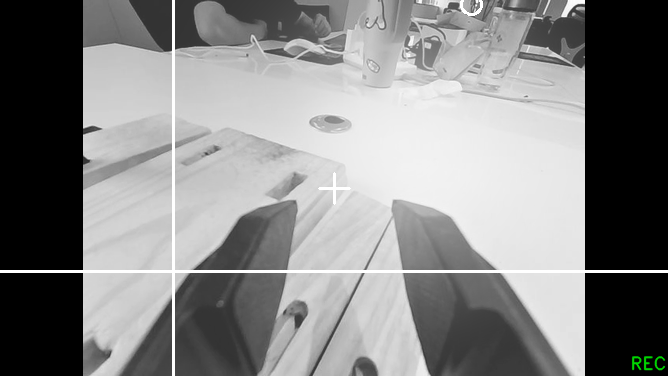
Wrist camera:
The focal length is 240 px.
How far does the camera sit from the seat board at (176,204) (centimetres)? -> The seat board at (176,204) sits 15.0 cm from the camera.
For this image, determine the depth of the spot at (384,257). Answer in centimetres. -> The depth of the spot at (384,257) is 14.1 cm.
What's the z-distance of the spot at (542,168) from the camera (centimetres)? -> From the viewpoint of this photo, the spot at (542,168) is 27.8 cm away.
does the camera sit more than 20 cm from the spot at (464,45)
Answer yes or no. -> Yes.
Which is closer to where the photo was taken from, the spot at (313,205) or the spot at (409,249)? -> Of the spot at (313,205) and the spot at (409,249), the lower depth value goes to the spot at (409,249).
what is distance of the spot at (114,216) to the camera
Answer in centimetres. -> The spot at (114,216) sits 13.8 cm from the camera.
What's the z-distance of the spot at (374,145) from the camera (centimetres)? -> From where the picture was taken, the spot at (374,145) is about 29.6 cm away.
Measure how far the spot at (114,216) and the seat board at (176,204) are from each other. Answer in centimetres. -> The vector from the spot at (114,216) to the seat board at (176,204) has a length of 3.2 cm.
